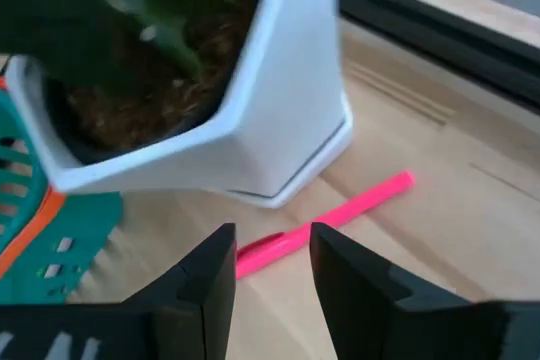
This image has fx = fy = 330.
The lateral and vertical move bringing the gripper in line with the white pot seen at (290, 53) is 0.4 cm right and 5.7 cm up.
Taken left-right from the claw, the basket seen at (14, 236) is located 15.3 cm left.
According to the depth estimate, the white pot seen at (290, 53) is 10.4 cm from the camera.
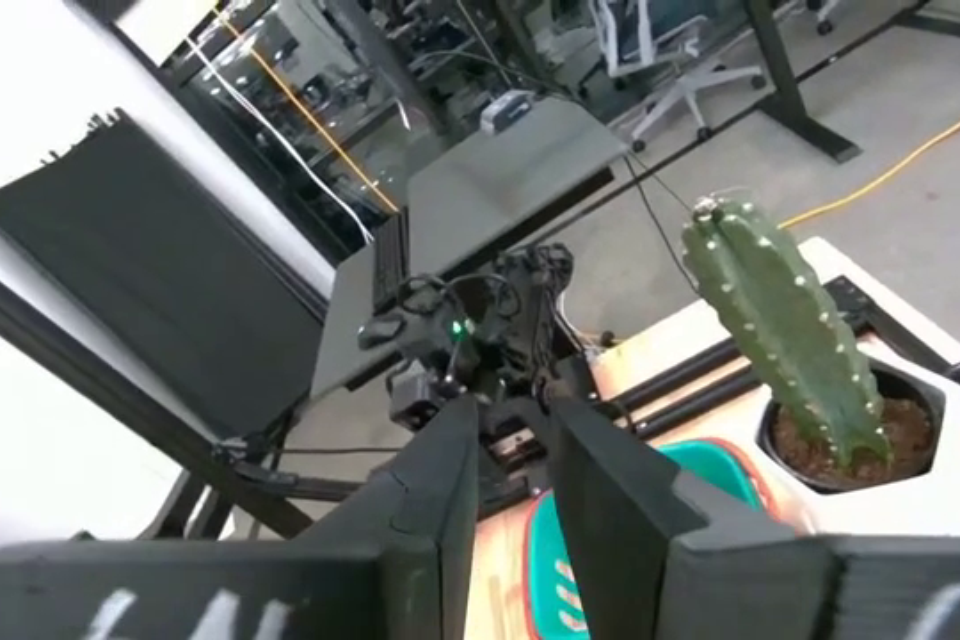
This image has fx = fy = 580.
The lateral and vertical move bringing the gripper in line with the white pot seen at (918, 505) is 29.0 cm right and 19.3 cm down.
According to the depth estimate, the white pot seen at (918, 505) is 37.9 cm from the camera.
